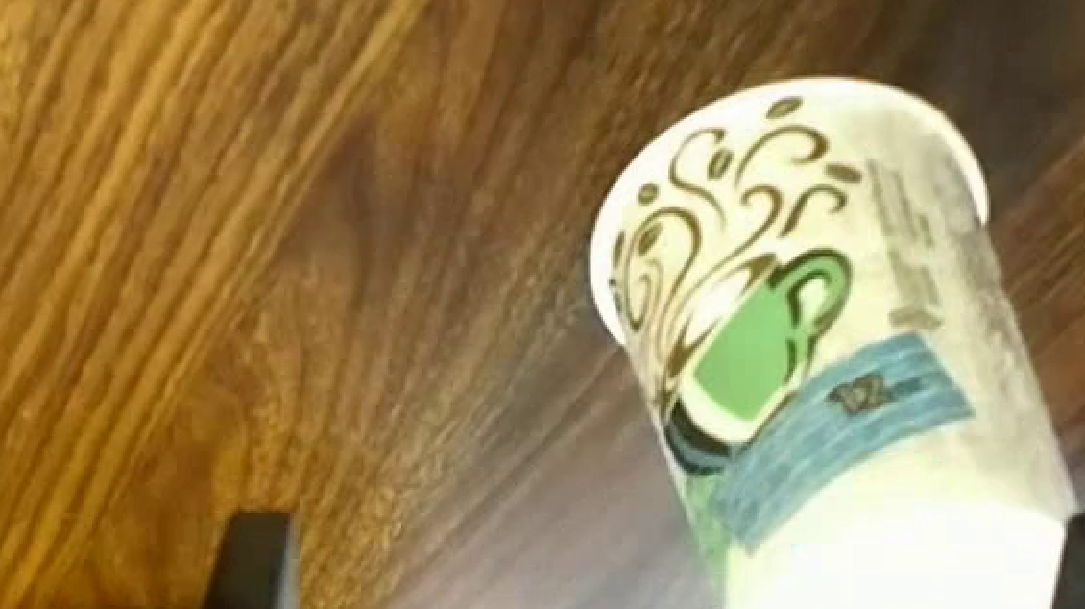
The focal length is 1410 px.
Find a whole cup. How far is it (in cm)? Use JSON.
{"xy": [805, 312], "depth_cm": 26.0}
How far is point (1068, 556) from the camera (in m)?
0.157
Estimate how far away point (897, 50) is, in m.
0.293
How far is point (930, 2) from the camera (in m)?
0.286
